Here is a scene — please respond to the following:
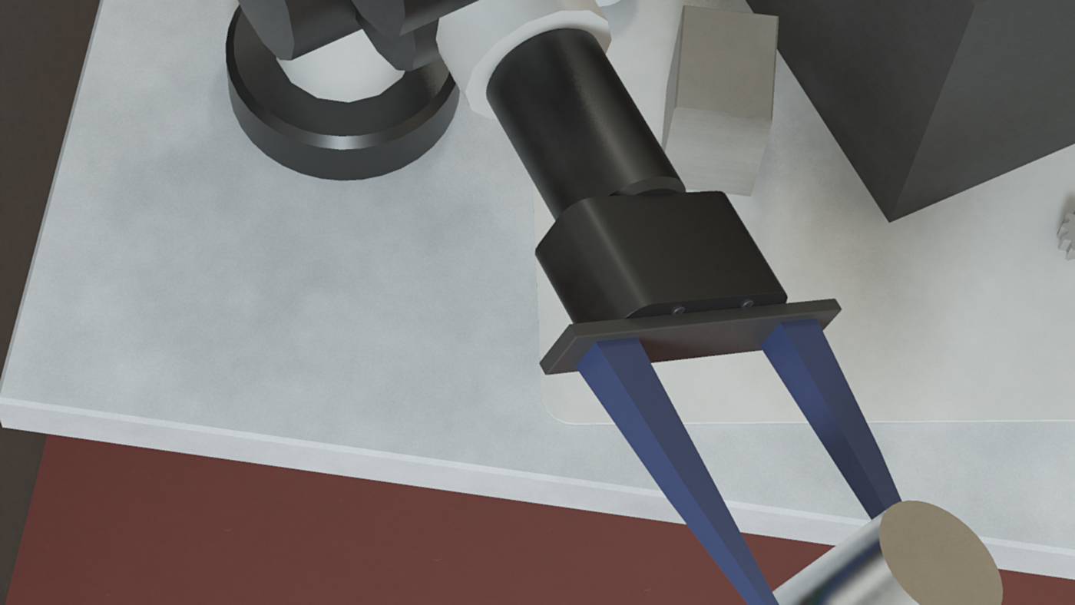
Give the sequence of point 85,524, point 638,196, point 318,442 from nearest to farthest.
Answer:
point 638,196
point 318,442
point 85,524

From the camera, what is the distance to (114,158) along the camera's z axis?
1045 mm

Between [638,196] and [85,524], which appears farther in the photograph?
[85,524]

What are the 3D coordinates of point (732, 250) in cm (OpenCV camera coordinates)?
(7.1, -1.9, 84.7)

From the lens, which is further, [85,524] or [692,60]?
[85,524]

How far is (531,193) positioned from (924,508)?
0.334 m

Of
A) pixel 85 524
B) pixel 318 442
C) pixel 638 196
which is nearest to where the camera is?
pixel 638 196

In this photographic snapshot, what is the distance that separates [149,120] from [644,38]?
233mm

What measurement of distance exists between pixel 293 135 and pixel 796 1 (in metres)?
0.235

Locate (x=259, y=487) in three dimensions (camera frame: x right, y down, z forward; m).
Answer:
(-0.209, 0.139, 1.749)

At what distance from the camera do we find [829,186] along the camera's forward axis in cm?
106.1

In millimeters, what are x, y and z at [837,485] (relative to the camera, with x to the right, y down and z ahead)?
(128, 78, 992)

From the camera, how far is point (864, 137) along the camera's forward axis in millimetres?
1042

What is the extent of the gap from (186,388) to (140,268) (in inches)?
2.46

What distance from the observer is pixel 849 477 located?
32.68 inches

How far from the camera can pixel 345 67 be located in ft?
3.287

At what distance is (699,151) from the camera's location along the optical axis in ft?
3.364

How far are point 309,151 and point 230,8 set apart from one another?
0.342ft

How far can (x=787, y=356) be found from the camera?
0.850 metres

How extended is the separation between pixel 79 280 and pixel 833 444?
360mm

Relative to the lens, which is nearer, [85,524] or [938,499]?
[938,499]

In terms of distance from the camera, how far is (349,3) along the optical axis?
940mm

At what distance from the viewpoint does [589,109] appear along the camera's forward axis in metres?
0.854
